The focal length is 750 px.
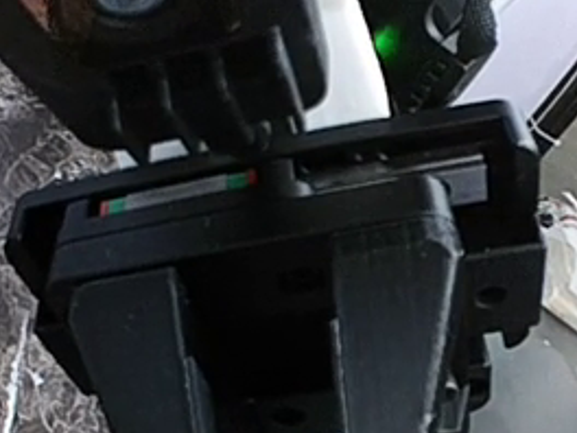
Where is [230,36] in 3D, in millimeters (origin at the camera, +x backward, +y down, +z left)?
(-84, -20, 7)

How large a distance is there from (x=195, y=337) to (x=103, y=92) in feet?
0.175

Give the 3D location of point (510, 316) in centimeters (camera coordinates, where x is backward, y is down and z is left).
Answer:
(-15.0, 2.0, -4.6)

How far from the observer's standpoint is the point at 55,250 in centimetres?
13.1

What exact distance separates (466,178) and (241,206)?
42 millimetres

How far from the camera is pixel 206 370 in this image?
0.133m

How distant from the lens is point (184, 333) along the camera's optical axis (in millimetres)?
117

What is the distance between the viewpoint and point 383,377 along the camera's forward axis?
107mm

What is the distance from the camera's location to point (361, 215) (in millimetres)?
120

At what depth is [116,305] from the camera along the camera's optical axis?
0.394ft

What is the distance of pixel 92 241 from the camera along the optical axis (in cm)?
13.0

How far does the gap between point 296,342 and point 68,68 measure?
7.6cm

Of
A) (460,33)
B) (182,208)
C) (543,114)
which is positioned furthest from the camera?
(543,114)

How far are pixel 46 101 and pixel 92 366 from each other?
0.047 meters

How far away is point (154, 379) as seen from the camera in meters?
0.113

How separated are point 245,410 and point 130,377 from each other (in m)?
0.044

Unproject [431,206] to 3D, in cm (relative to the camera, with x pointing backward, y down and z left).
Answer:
(-12.0, -0.2, -2.3)

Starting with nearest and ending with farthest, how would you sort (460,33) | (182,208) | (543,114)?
(182,208)
(460,33)
(543,114)

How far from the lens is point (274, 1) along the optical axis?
0.257 feet

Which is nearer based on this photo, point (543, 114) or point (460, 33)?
point (460, 33)

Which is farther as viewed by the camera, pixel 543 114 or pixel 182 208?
pixel 543 114

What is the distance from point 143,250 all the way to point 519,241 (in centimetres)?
7.0
